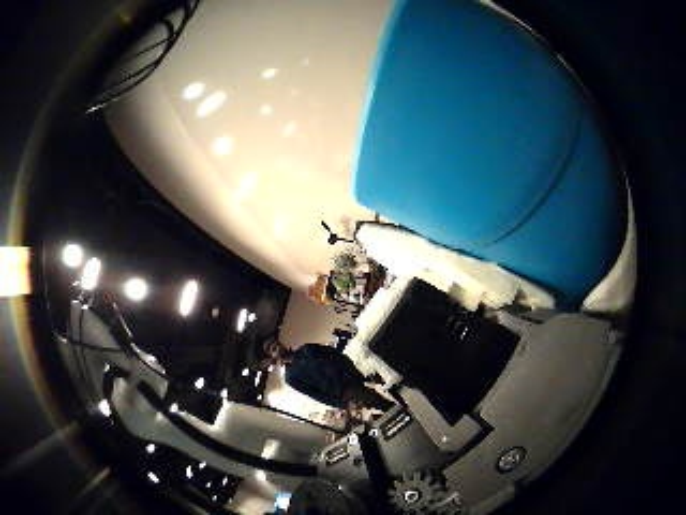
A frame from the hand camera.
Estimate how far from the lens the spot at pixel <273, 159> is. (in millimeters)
942 millimeters
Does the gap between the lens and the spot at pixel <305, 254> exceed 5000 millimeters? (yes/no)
No
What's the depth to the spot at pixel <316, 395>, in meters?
1.219 meters
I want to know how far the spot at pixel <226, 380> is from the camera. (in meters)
2.902 meters
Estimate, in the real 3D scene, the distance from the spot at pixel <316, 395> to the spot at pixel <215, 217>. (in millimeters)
2662 millimeters
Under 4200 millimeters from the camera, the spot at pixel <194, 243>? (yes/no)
Yes
